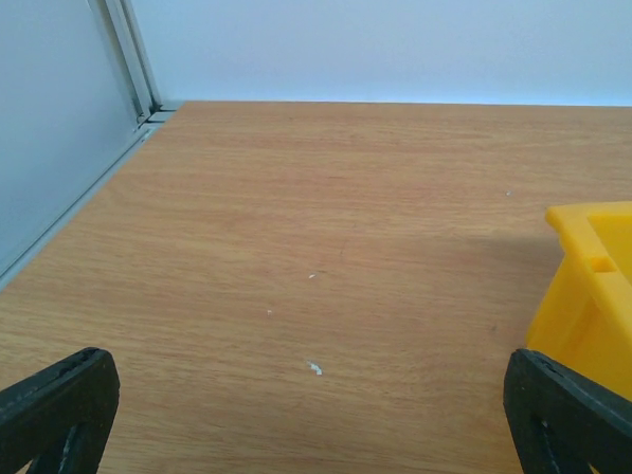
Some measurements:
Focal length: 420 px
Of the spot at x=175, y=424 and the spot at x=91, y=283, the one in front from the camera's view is the spot at x=175, y=424.
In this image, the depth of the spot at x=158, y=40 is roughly 0.456 m.
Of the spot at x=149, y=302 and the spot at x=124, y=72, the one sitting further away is the spot at x=124, y=72.
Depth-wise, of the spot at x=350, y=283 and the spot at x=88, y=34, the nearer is the spot at x=350, y=283.
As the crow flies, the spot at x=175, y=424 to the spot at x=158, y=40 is 0.425 m.
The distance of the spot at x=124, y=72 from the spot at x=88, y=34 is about 0.060 m.
